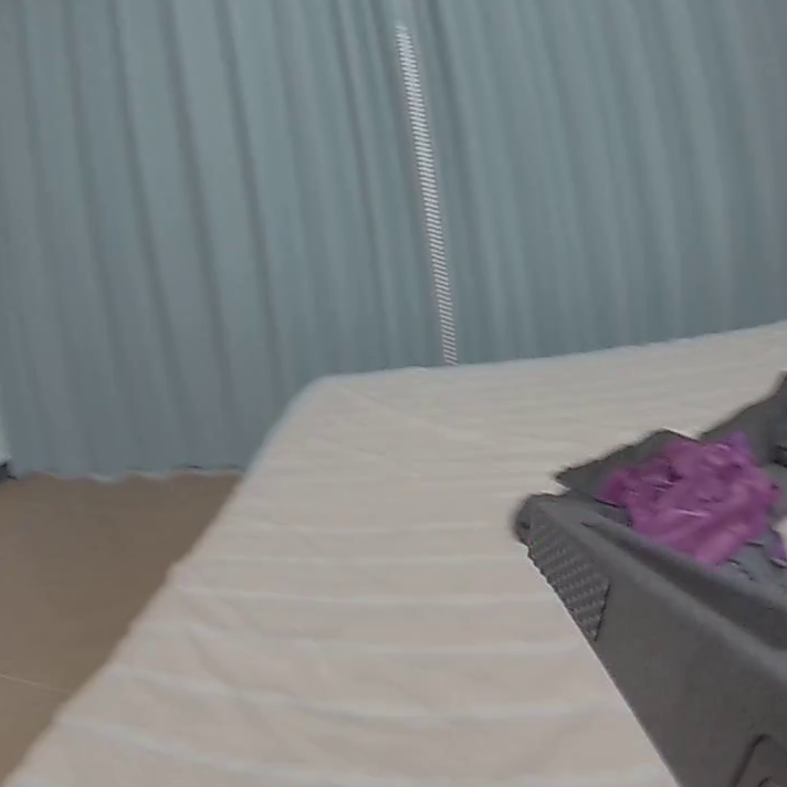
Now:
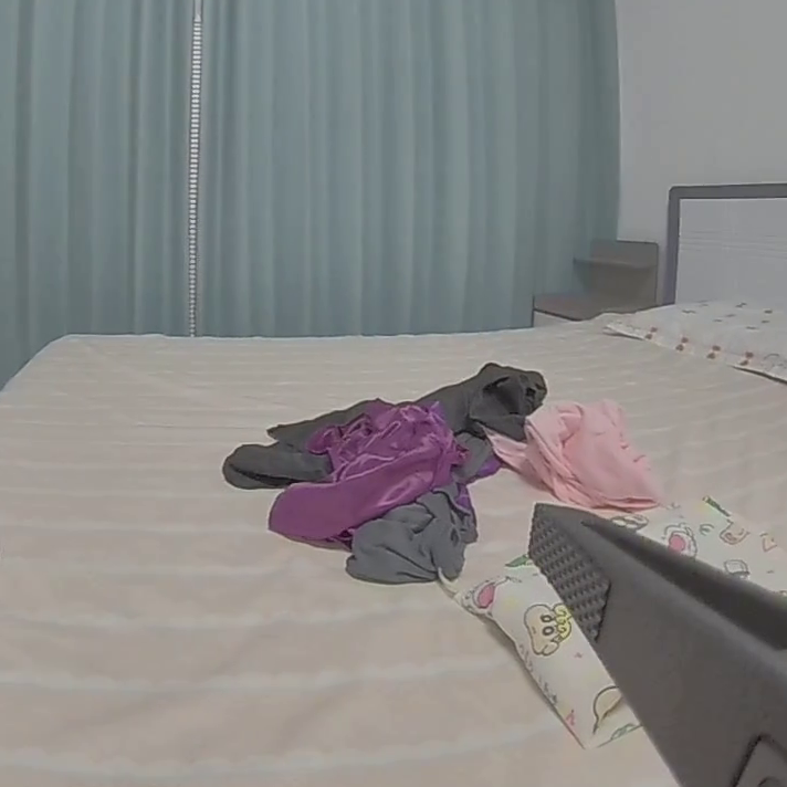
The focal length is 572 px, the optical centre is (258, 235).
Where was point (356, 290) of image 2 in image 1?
[619, 291]
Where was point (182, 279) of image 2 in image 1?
[435, 302]
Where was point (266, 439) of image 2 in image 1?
[555, 486]
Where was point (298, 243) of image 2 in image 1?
[550, 250]
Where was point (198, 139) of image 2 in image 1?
[428, 158]
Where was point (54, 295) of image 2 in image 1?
[305, 335]
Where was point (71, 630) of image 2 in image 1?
[367, 723]
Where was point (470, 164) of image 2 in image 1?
[720, 133]
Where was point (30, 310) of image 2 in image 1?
[283, 352]
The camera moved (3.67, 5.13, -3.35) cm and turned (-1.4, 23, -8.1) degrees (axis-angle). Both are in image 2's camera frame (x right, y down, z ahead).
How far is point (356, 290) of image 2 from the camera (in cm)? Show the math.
Same point in image 1: (619, 291)
Lens distortion: too large to triangulate
Depth by eye ≈ 185.9 cm
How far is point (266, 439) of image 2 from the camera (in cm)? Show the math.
Same point in image 1: (555, 486)
Lens distortion: too large to triangulate
Depth by eye ≈ 83.6 cm
